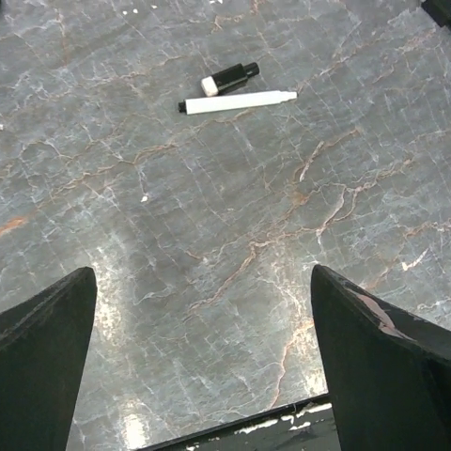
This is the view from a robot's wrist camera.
> Quick one: lateral offset from the jaws to the white pen near (241, 101)?
Right by 26 millimetres.
> Tell me how far into the scene the white pen near (241, 101) sits, measured from the camera.
278 millimetres.
